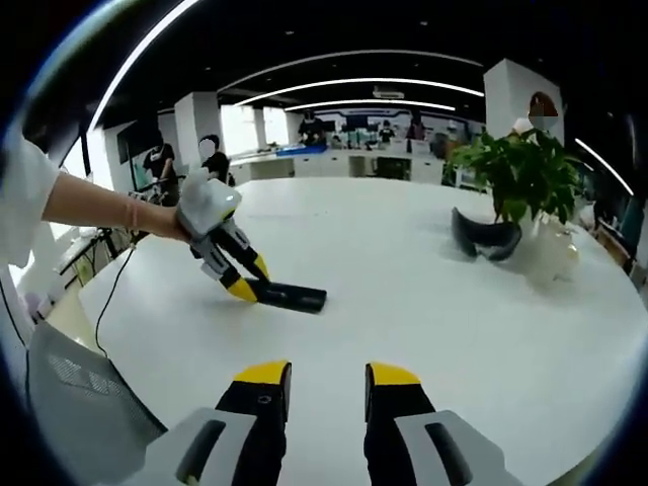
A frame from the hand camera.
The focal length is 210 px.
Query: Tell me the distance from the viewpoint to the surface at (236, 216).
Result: about 67.8 cm
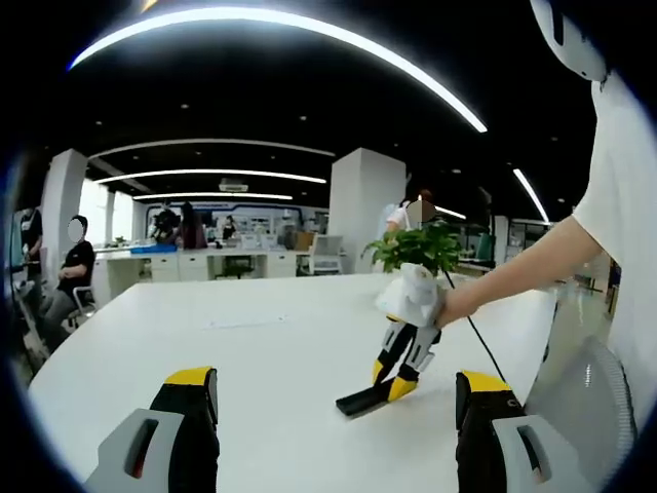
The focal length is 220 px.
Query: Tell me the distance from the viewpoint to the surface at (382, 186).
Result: about 319.3 cm
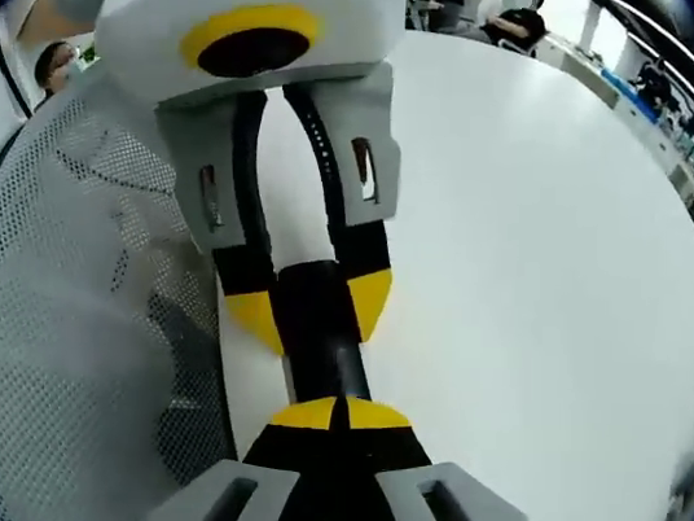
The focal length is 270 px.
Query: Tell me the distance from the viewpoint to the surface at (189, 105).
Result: about 7.7 cm
